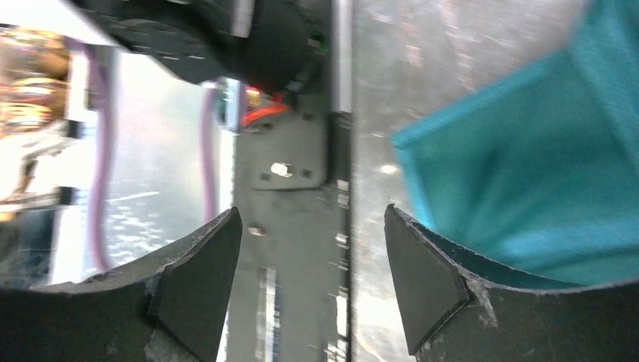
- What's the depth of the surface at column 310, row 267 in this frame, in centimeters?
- 22.9 centimeters.
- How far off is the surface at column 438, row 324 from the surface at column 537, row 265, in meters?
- 0.088 meters.
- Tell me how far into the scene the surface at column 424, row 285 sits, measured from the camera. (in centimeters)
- 10.5 centimeters.
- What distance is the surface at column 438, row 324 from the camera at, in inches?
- 3.7 inches.
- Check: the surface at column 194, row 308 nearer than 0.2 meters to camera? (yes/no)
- Yes.
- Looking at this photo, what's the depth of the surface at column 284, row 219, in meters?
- 0.248 meters.
